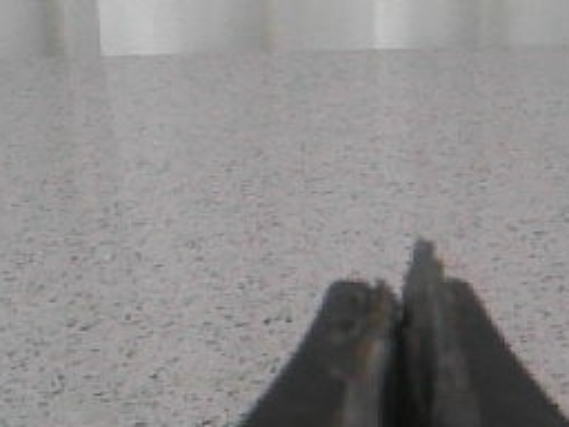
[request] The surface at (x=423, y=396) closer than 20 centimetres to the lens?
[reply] yes
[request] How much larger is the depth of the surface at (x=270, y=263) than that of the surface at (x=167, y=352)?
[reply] 5.5 centimetres
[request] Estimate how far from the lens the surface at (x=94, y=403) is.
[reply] 32.9 centimetres
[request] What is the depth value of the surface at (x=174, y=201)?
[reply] 47.5 centimetres
